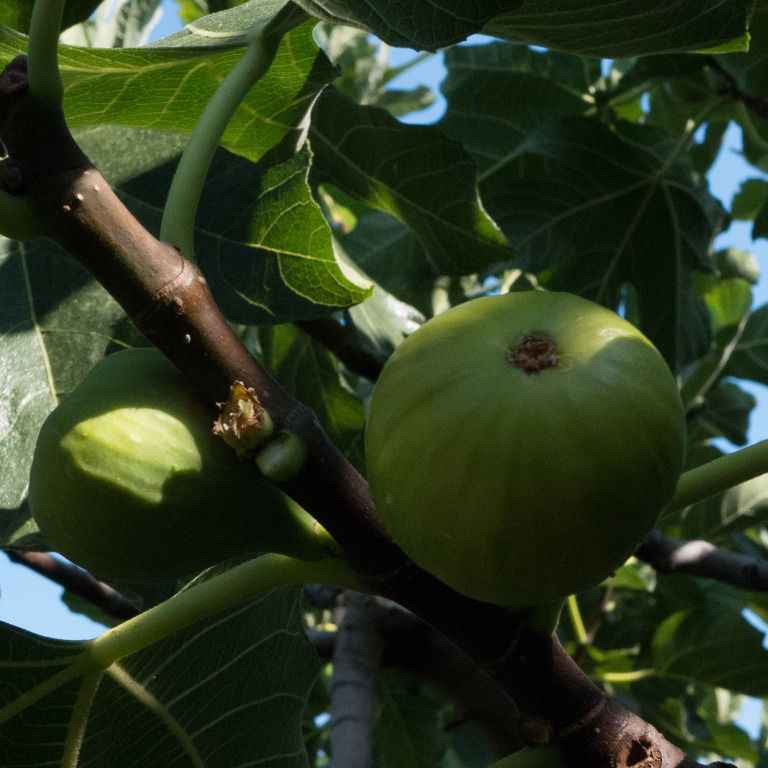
### Depth reading at the lobed leaf at (x=407, y=180)? Reply in plain English.
Relative to the camera, the lobed leaf at (x=407, y=180) sits at a depth of 37.1 centimeters.

### Report the point-to-point distance between the lobed leaf at (x=407, y=180) and the unripe fig at (x=522, y=444). Reply in plain English.
Between the lobed leaf at (x=407, y=180) and the unripe fig at (x=522, y=444), the distance is 15.6 centimeters.

### Could you estimate how far the fig eye opening at (x=533, y=352) is from the camera? Reply in plain English.
The z-distance from the camera to the fig eye opening at (x=533, y=352) is 23.5 centimeters.

